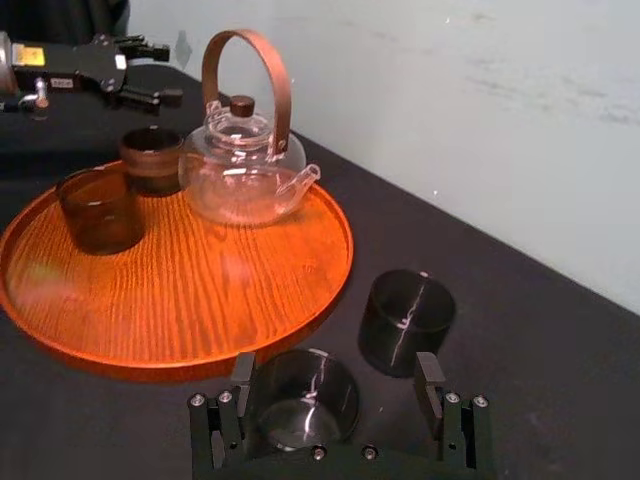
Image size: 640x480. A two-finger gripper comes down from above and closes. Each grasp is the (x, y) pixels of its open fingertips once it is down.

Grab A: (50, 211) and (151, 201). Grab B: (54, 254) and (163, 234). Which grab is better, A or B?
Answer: A

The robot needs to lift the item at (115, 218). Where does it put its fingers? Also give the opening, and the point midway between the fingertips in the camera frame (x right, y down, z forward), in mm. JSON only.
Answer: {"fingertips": [[51, 221], [151, 204]], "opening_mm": 86, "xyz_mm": [-209, -32, 374]}

